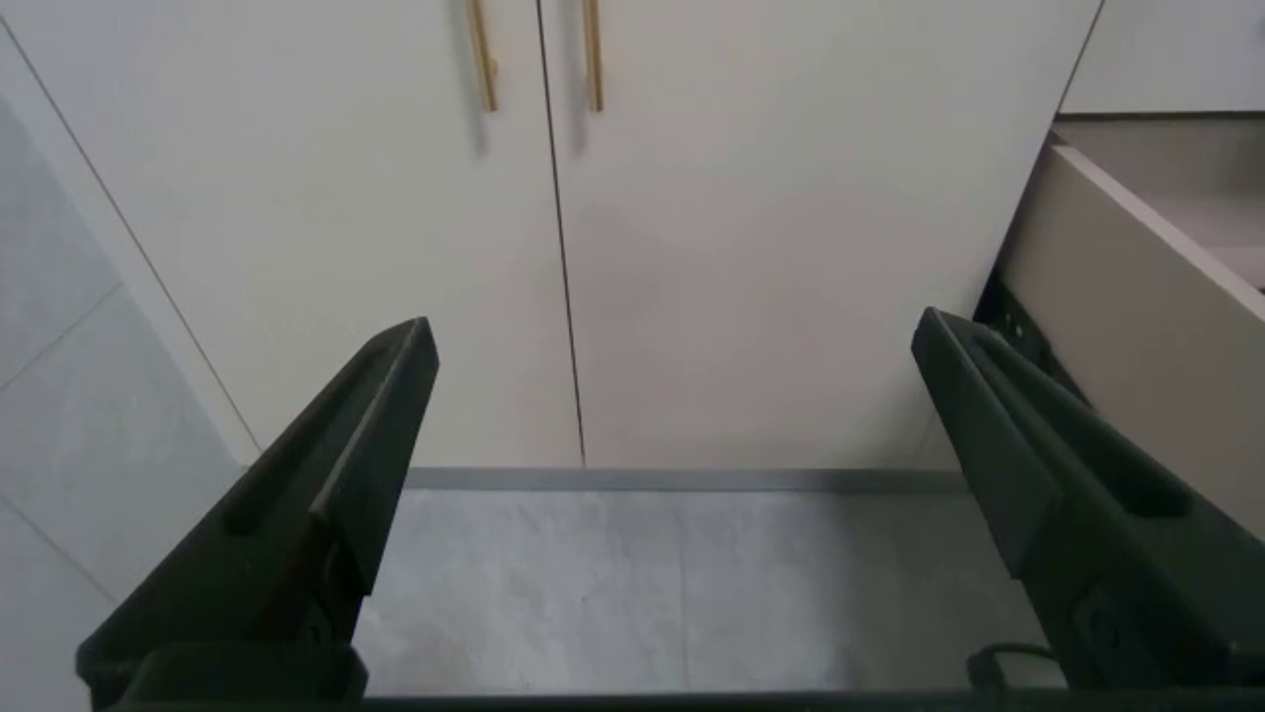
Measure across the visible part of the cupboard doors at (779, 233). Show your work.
Physical size ≈ 40.3 cm
Edge pixels: (564, 233), (1003, 233)
Size in pixels = 1003 − 564 = 439 px
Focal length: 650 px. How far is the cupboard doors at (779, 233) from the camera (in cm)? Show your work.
Distance = focal length × physical size / size in pixels = 650 × 40.3 / 439 = 59.7 cm
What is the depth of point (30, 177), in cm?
52.3
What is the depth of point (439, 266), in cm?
61.2
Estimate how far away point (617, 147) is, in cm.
53.5
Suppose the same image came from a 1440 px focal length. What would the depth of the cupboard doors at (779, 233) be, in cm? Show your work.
Distance = focal length × physical size / size in pixels = 1440 × 40.3 / 439 = 132.2 cm
